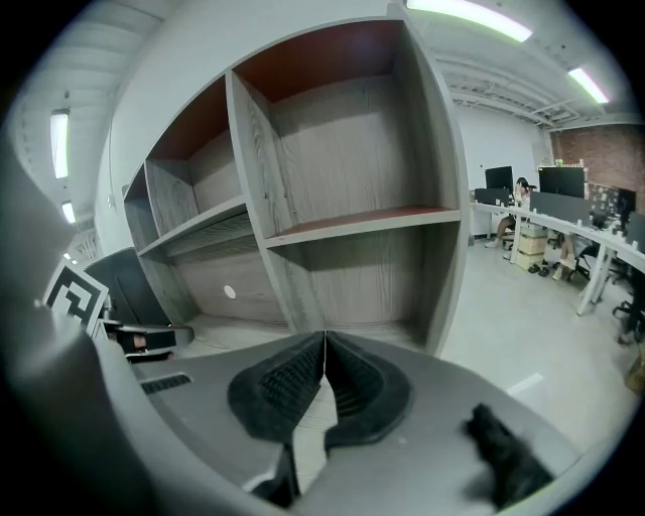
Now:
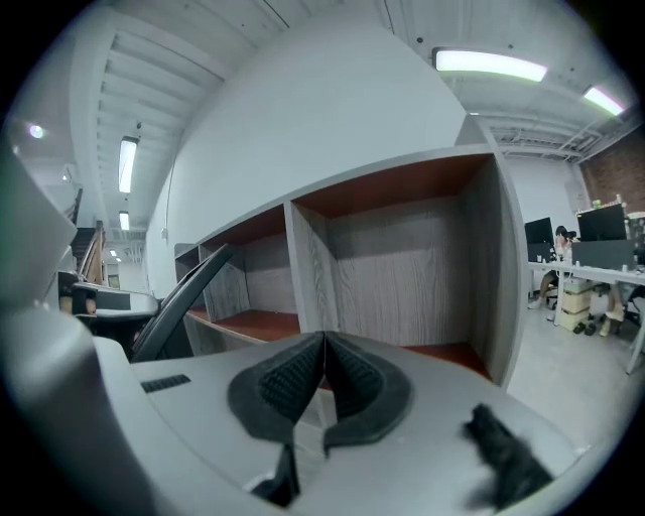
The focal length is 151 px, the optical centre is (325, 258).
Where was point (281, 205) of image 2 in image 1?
[222, 77]
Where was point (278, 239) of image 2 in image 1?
[222, 138]
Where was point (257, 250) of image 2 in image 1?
[203, 158]
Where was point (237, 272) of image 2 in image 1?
[184, 186]
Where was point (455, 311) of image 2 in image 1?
[401, 174]
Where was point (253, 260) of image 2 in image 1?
[199, 171]
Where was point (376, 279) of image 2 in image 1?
[319, 149]
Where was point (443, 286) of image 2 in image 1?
[386, 149]
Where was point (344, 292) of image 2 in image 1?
[290, 169]
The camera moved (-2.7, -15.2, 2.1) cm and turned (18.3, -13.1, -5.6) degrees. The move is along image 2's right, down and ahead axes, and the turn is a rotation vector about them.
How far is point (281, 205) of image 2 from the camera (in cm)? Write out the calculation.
In image 1: (222, 77)
Lens distortion: too large to triangulate
Estimated depth ~ 19.8 cm
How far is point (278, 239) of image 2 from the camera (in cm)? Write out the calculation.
In image 1: (222, 138)
Lens distortion: too large to triangulate
Estimated depth ~ 37.0 cm
